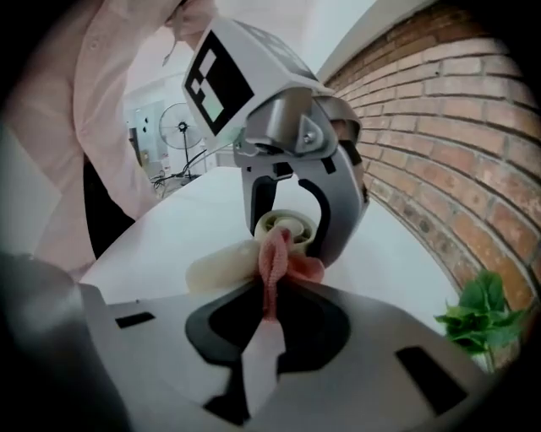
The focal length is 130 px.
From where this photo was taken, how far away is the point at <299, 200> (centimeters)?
29.6 centimeters
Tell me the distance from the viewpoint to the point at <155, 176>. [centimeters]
230.4 centimeters
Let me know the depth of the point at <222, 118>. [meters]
0.082 meters
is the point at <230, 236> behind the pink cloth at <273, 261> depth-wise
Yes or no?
yes
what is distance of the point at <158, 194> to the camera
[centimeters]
182.5 centimeters
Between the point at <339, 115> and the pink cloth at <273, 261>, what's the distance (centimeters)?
11.5 centimeters
